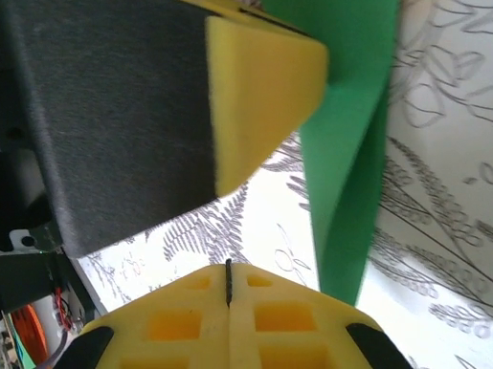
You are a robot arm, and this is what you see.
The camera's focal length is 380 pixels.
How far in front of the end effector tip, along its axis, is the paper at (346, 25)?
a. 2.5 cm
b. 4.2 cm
a
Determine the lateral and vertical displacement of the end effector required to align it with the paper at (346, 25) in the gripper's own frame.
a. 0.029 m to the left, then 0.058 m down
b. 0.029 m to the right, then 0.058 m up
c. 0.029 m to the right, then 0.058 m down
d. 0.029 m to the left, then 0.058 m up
b
